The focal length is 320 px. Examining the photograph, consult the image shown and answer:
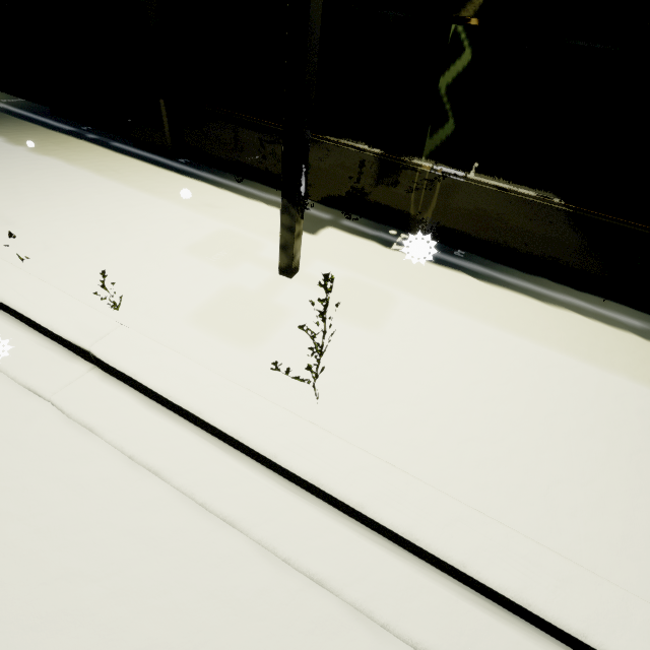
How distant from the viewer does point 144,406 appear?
2.56m

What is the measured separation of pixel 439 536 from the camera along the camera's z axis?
1941 mm

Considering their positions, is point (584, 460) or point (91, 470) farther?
point (584, 460)

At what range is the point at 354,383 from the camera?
2.75 meters

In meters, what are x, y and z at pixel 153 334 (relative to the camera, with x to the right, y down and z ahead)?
(-1.50, 0.08, 2.85)

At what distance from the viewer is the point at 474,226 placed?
14.8ft

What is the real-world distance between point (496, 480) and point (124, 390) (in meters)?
2.90

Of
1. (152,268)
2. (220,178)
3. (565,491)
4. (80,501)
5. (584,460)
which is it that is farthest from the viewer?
(220,178)

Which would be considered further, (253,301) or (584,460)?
(253,301)

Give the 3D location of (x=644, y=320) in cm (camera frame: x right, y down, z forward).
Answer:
(396, -6, 403)

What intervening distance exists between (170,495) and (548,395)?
3.19 meters

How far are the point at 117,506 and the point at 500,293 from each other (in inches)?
170

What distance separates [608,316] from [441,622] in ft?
13.0

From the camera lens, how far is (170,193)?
4906 mm

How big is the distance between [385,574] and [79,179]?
6.20 meters

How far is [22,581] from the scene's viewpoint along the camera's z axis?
5.91ft

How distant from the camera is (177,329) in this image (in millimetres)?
2920

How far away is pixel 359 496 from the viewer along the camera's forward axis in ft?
6.77

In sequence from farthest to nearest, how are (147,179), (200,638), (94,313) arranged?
(147,179), (94,313), (200,638)

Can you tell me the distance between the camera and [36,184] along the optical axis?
459 cm

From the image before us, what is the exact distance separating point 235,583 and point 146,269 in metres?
2.98

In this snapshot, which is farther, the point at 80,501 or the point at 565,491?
the point at 565,491

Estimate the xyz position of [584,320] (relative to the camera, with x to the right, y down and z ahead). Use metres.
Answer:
(3.07, -0.05, 3.85)
